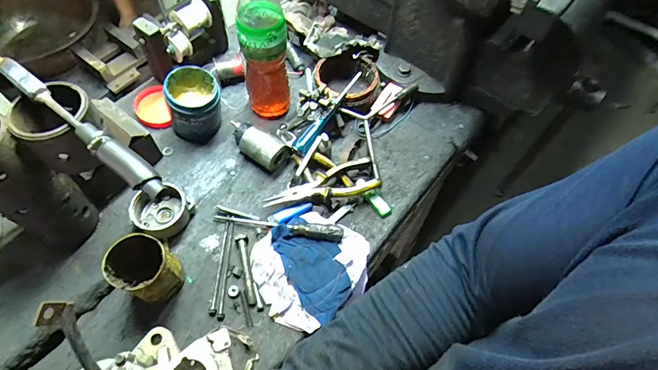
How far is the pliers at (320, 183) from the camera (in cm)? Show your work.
Opposite edges: (263, 201), (370, 166)
Physical size parallel to the image plane ≈ 19.8 cm
Apparent size = √((370 - 263)² + (201 - 166)²) = 113 px
Focal length ≈ 380 px
Distance from the camera = focal length · physical size / apparent size = 380 · 19.8 / 113 = 66.6 cm
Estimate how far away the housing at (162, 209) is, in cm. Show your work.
Opposite edges: (135, 194), (187, 225)
Physical size parallel to the image plane ≈ 9.9 cm
Apparent size = √((187 - 135)² + (225 - 194)²) = 61 px
Distance from the camera = focal length · physical size / apparent size = 380 · 9.9 / 61 = 61.7 cm
